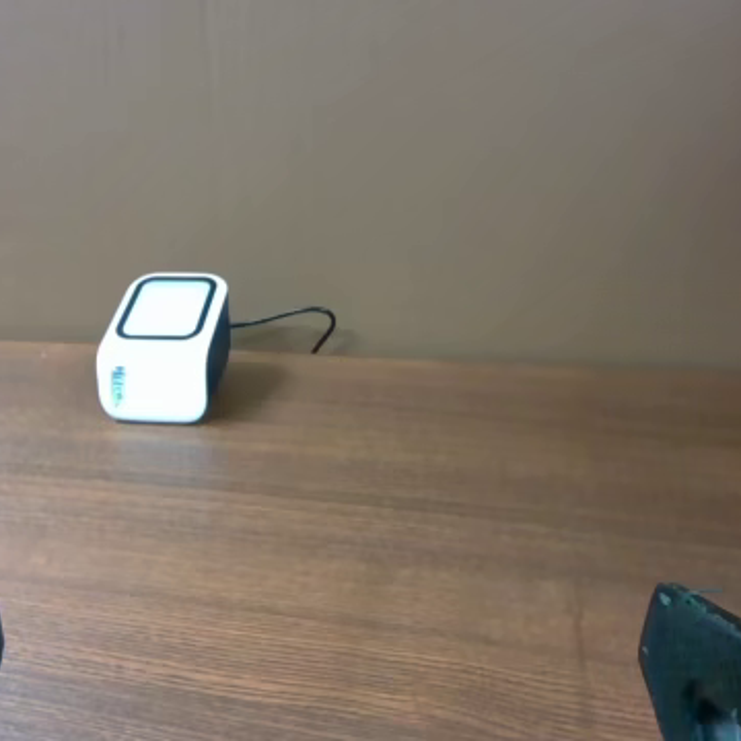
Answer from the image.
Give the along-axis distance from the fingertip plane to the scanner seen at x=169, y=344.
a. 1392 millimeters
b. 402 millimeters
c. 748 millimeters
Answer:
b. 402 millimeters
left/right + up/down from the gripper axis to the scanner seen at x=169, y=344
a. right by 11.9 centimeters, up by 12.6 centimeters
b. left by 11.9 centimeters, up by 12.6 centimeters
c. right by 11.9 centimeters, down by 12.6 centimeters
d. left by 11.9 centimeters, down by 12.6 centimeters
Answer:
d. left by 11.9 centimeters, down by 12.6 centimeters
